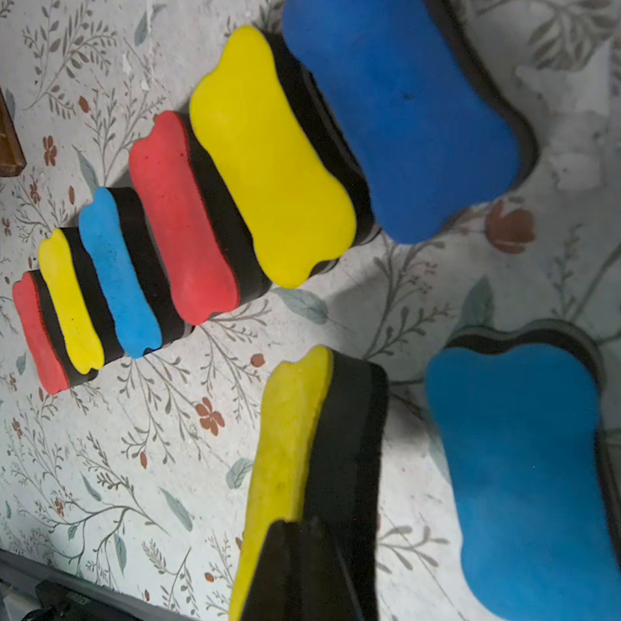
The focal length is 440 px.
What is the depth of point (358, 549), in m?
0.094
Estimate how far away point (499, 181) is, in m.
0.094
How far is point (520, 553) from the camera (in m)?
0.111
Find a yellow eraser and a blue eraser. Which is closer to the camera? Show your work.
Yellow eraser: pixel (294, 205), depth ~ 12.9 cm
Blue eraser: pixel (442, 143), depth ~ 9.9 cm
Comparison: 9.9 < 12.9
Answer: blue eraser
